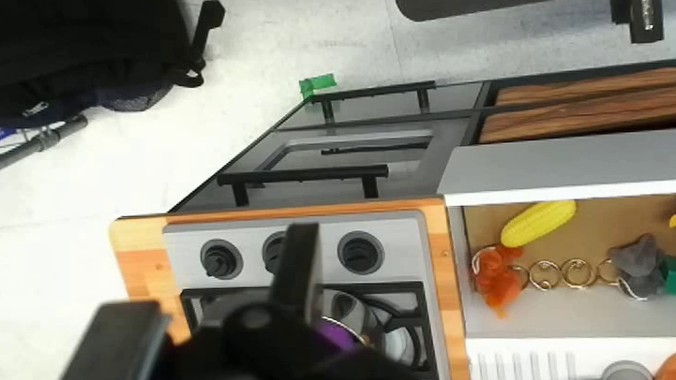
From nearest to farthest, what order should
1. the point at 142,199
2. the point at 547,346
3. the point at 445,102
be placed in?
the point at 547,346 → the point at 445,102 → the point at 142,199

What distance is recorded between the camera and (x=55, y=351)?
1.925 metres

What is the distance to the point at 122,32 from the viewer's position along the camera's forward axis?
4.370 ft

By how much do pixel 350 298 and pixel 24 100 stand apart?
953mm

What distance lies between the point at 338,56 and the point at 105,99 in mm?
477

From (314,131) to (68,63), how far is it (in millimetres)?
558

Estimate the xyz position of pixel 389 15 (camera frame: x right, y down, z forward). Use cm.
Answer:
(9.5, -31.8, 124.2)

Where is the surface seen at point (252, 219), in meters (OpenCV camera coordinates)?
(-0.092, 0.032, 0.766)

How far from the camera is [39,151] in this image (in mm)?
1514

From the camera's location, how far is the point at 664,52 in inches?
43.42

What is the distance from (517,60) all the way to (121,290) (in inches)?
44.29

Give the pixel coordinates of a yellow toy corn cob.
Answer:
[540,222]

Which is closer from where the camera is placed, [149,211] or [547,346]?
[547,346]

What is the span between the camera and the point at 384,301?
2.453ft

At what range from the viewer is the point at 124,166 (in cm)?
158.3

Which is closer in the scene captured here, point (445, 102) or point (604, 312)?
point (604, 312)

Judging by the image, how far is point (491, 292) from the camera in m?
0.774

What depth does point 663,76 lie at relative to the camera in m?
0.989
